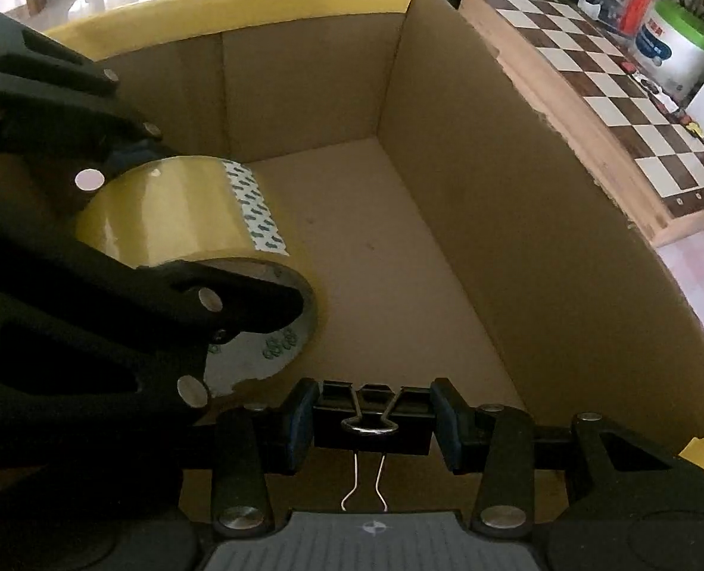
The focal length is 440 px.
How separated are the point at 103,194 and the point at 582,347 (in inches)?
6.71

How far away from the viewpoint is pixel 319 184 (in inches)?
10.03

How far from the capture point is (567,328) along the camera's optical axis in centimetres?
15.6

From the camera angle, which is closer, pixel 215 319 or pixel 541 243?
pixel 215 319

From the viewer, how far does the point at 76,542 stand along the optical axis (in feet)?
0.145

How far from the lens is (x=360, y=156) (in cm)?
26.8

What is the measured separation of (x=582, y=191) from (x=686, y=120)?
289mm

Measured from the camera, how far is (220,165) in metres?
0.129

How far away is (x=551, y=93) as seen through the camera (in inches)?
11.48

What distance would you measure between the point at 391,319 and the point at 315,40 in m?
0.144

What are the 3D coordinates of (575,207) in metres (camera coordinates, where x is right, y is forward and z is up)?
(0.076, 0.137, 0.027)

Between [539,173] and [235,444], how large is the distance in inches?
5.30

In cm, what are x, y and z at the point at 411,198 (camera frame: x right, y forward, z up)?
(3.4, 25.6, 5.1)

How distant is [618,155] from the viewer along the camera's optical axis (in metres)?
0.252

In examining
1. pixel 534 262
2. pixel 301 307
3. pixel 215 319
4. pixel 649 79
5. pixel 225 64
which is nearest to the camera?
pixel 215 319

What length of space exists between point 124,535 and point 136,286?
0.154 feet

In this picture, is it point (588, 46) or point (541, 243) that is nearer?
point (541, 243)

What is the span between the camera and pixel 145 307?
0.079 metres

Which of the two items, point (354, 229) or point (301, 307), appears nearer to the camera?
point (301, 307)

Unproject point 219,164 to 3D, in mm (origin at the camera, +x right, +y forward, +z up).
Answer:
(-41, 129, 37)

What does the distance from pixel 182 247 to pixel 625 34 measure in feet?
1.579

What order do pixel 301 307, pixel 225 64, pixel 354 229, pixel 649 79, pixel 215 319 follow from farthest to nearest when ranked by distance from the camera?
1. pixel 649 79
2. pixel 354 229
3. pixel 225 64
4. pixel 301 307
5. pixel 215 319

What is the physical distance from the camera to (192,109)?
20.3cm
